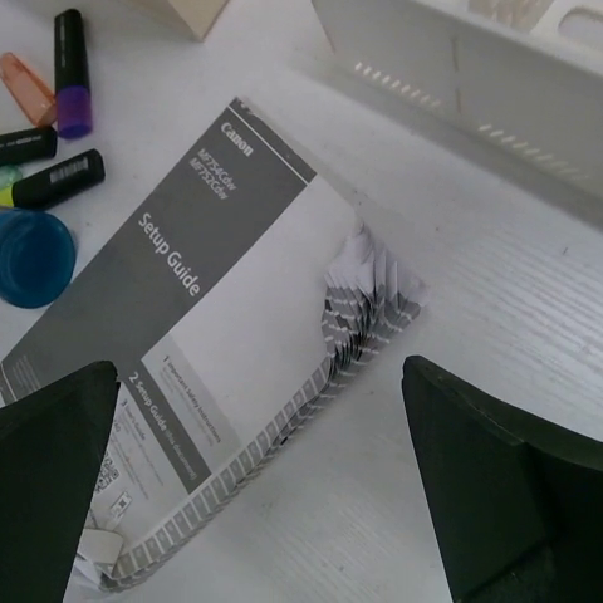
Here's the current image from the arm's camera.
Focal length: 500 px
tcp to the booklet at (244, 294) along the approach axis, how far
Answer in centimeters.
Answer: 11.2 cm.
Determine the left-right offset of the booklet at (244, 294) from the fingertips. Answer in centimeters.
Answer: Left: 1.3 cm.
